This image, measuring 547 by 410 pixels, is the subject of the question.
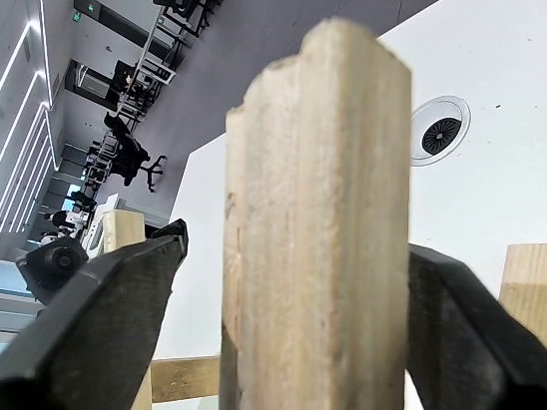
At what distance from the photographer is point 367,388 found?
0.159 feet

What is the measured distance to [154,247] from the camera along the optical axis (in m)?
0.077

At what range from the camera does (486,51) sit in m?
0.256

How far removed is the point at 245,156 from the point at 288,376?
0.141 feet

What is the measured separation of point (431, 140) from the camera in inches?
10.36

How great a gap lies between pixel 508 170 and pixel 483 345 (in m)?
0.213

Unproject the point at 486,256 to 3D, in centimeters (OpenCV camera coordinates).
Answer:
(14.4, 3.5, 20.0)

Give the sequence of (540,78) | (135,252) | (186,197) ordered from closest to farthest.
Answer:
(135,252), (540,78), (186,197)

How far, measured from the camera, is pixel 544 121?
0.671ft

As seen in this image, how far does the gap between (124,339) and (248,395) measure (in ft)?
0.094

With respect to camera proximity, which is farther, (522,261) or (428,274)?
(522,261)

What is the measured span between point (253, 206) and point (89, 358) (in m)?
0.040

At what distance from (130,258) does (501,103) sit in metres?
0.276

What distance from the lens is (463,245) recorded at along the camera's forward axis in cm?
21.3

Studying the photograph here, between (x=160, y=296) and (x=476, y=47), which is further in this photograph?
(x=476, y=47)

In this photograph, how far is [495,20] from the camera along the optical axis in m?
0.261

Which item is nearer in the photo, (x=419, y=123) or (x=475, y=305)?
(x=475, y=305)

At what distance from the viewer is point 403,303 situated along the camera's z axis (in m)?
0.053

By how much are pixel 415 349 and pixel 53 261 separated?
250 millimetres

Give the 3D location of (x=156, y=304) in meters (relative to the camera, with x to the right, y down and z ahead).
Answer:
(-0.030, 0.025, 0.076)

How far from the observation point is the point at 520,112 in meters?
0.219

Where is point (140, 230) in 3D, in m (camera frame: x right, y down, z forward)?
(-0.081, 0.016, 0.186)

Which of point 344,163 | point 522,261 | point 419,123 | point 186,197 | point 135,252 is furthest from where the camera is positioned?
point 186,197
